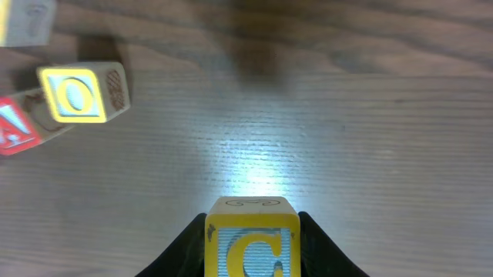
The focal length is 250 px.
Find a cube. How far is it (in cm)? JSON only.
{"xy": [29, 127], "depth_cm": 14.2}
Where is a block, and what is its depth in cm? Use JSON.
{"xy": [252, 223], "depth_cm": 7.6}
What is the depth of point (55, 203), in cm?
20.1
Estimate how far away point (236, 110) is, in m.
0.165
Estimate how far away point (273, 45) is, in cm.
14.9
